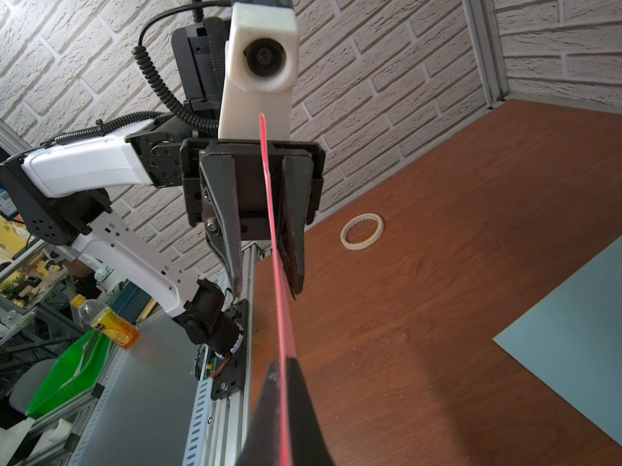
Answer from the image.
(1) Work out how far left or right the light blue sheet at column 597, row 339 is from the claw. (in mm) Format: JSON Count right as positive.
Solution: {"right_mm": 296}
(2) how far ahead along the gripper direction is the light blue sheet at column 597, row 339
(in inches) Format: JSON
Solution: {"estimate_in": 4.8}
